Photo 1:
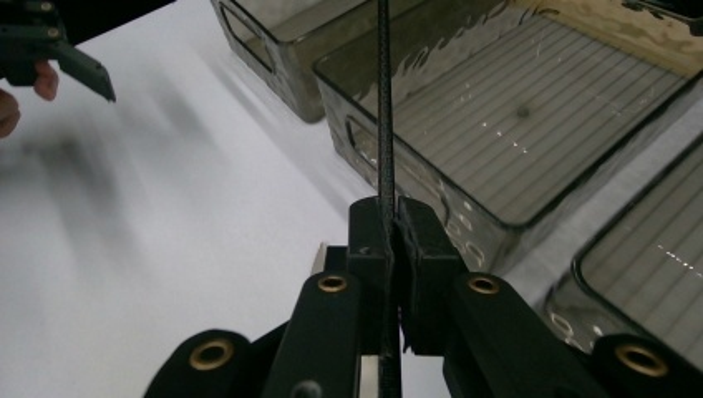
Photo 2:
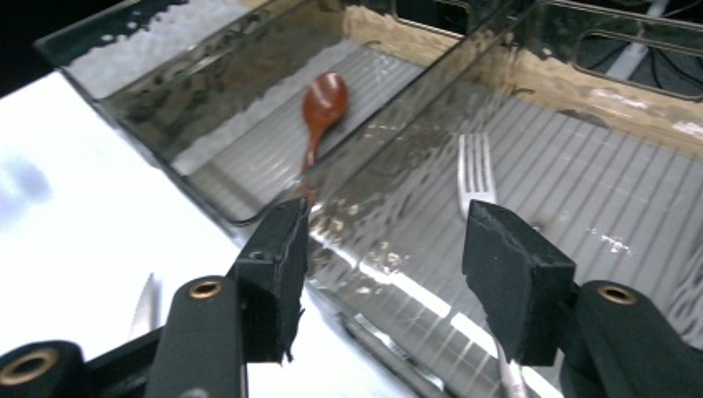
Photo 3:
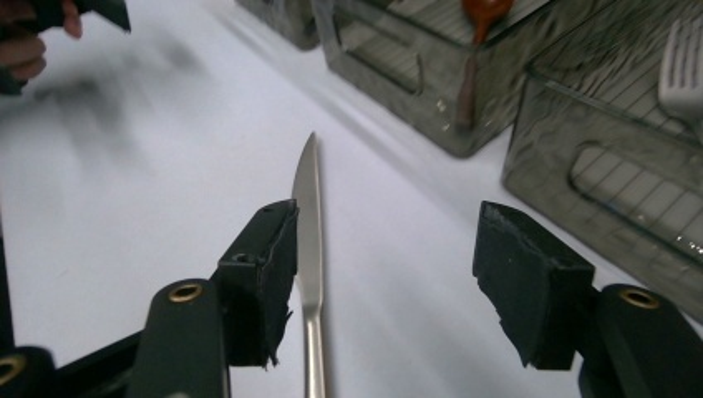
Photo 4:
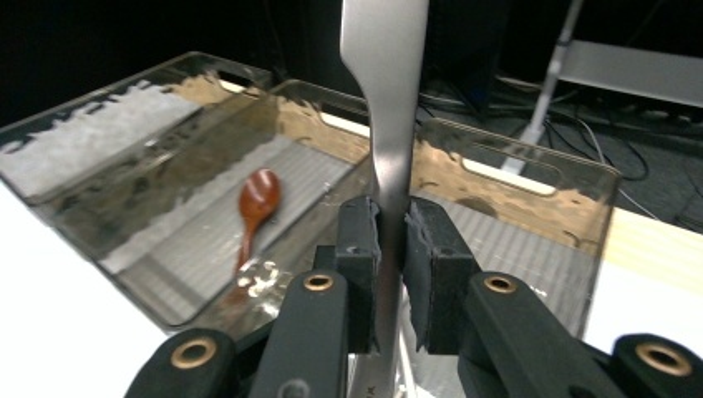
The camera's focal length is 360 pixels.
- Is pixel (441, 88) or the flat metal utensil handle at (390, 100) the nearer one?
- The flat metal utensil handle at (390, 100)
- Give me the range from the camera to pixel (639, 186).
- Approximately 1310 millimeters
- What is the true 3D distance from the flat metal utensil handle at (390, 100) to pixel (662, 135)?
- Approximately 1932 millimeters
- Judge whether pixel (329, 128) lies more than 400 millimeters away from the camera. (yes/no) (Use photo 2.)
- No
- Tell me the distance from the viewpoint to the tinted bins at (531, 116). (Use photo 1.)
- Approximately 271 millimeters
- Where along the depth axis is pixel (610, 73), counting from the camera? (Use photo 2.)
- Approximately 255 millimeters
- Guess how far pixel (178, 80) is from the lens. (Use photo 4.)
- Approximately 484 millimeters
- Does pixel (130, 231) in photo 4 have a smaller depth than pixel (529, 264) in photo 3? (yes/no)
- No
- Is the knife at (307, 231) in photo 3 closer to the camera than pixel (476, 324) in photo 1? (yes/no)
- No
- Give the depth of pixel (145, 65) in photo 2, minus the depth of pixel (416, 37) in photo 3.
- 228 millimeters
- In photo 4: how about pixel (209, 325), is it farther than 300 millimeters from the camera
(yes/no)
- No
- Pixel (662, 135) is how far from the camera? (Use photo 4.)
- Approximately 1499 millimeters
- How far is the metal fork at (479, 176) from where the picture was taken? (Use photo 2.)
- Approximately 247 millimeters
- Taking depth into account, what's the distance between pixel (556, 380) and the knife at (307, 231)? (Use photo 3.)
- Approximately 134 millimeters
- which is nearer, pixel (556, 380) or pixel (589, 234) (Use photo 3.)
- Pixel (556, 380)
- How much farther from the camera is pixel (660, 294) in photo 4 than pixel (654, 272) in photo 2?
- 65 millimeters
